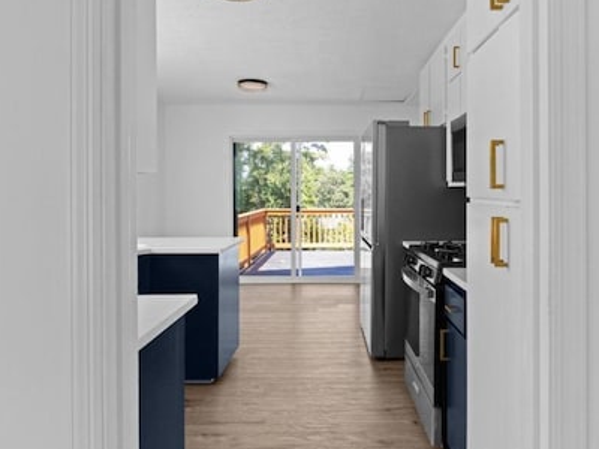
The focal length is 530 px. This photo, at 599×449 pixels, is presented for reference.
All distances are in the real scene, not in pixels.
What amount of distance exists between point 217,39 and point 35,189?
348 cm

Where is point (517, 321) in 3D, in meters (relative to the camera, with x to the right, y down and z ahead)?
(0.53, 0.24, 1.27)

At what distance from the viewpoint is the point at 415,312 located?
10.1 ft

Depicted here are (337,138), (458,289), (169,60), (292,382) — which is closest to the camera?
(458,289)

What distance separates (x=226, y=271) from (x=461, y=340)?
187 cm

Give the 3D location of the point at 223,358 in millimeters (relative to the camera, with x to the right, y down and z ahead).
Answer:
(-481, 864, 3550)

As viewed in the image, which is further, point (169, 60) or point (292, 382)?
point (169, 60)

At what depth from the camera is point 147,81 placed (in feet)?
3.84

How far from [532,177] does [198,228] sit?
20.6 ft

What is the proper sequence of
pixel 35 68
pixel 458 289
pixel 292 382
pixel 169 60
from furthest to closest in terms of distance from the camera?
pixel 169 60, pixel 292 382, pixel 458 289, pixel 35 68

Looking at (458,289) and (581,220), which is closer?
(581,220)

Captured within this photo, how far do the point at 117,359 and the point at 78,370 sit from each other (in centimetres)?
6

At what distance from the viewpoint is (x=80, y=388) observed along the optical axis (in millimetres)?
886

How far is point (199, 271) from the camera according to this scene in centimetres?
335

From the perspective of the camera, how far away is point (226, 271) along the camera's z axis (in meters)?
3.56

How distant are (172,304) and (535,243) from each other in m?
1.08

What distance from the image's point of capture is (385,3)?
3.15 m

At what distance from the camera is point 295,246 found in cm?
696

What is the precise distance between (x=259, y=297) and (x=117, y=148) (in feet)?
17.6

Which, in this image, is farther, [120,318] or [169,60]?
[169,60]

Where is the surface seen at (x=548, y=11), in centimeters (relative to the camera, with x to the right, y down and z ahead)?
(43, -37, 86)

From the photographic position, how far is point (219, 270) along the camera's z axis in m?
3.35

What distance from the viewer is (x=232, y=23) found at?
3.66m
